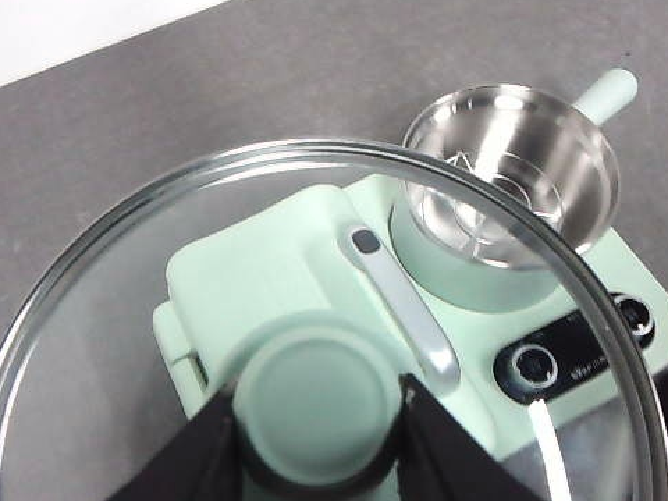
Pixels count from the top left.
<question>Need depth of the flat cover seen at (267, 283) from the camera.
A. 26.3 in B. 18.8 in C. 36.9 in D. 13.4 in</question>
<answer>B</answer>
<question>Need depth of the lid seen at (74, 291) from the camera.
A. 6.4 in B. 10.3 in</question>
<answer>A</answer>
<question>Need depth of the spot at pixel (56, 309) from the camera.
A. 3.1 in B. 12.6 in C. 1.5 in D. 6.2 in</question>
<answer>D</answer>
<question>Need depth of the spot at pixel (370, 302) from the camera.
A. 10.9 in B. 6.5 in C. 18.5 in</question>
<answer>C</answer>
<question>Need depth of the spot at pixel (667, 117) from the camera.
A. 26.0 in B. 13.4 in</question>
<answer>A</answer>
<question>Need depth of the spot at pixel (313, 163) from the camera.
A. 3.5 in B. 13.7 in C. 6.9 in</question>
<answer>C</answer>
